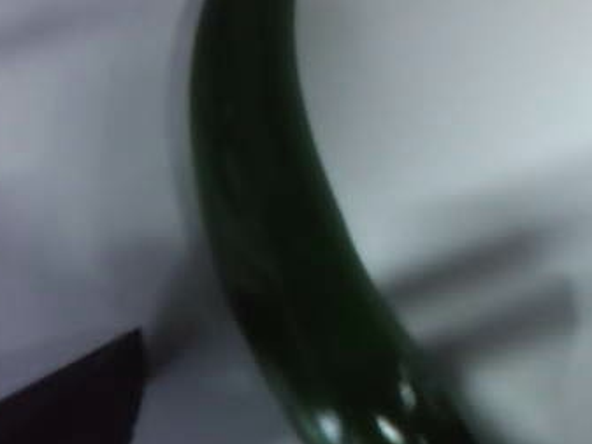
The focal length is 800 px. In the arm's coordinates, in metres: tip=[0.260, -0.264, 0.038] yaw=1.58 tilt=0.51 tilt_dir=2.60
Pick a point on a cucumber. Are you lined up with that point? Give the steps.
Cucumber: pixel (301, 267)
Going straight down, the gripper lands at: (408, 357)
Gap right in the picture ≈ -0.019 m
Gap up in the picture ≈ 0.016 m
Picture right, in the arm's axes = (cos(yaw), sin(yaw)) = (cos(1.58), sin(1.58)) = (-0.009, 1.000)
Picture up, in the arm's axes = (-sin(yaw), cos(yaw)) = (-1.000, -0.009)
Move = gap right × picture right + gap up × picture up = -0.019 × (-0.009, 1.000) + 0.016 × (-1.000, -0.009) = (-0.016, -0.019) m
Goal = tip + move = (0.260, -0.264) + (-0.016, -0.019) = (0.244, -0.283) m
Length of the move = √((-0.016)² + (-0.019)²) = 0.025 m
Lined up (within 0.02 m)? 0.025 ≥ 0.02, so no
